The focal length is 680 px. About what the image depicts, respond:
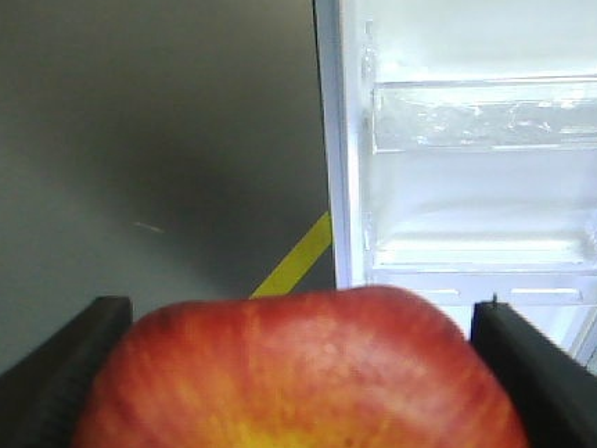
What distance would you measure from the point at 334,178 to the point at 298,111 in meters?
0.890

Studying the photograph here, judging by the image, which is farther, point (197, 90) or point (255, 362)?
point (197, 90)

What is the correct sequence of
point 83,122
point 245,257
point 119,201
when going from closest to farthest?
point 245,257, point 119,201, point 83,122

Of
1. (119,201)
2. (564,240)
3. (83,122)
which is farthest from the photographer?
(83,122)

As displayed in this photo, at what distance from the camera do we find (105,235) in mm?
1429

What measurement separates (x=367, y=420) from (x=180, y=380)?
0.081ft

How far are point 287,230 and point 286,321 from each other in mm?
1296

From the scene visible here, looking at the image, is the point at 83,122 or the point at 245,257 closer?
the point at 245,257

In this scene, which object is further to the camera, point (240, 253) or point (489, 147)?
point (240, 253)

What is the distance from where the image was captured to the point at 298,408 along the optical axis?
8.9cm

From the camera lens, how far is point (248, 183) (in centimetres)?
147.4

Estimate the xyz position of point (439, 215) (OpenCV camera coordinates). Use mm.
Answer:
(162, -10, 785)

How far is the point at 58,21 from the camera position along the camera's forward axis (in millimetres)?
1888

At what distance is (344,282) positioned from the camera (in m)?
0.899

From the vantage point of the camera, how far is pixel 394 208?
2.539 feet

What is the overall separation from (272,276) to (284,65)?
2.028ft

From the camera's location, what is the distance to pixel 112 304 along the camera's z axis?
11.2cm

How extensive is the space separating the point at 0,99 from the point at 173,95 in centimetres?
44.1

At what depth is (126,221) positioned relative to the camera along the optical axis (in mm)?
1446

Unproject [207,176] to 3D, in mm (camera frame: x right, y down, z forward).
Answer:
(-200, -104, 1498)

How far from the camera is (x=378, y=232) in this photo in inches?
31.63

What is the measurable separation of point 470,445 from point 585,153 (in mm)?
663

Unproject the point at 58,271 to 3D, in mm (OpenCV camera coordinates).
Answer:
(-477, 93, 1386)
